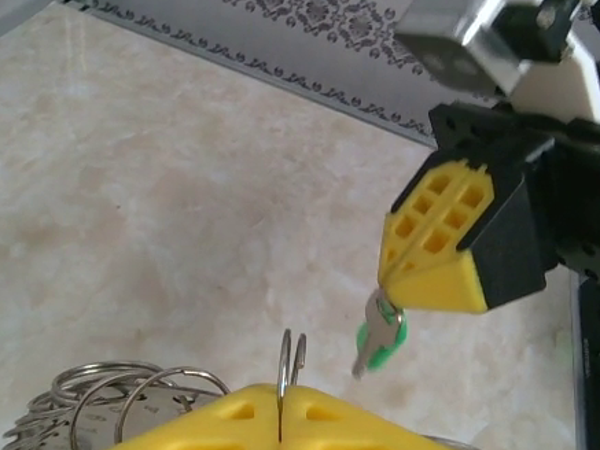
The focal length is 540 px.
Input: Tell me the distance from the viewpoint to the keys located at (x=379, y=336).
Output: Around 25.0cm.
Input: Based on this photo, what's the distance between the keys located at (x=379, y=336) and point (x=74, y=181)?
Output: It comes to 37.1cm.
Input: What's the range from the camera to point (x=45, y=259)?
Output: About 44.5cm from the camera.
